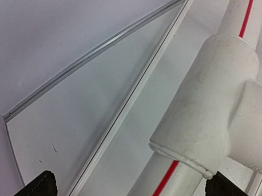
How far are the fingers' ends from the white pipe located at (184, 178) (cm)? Digits only.
3.5
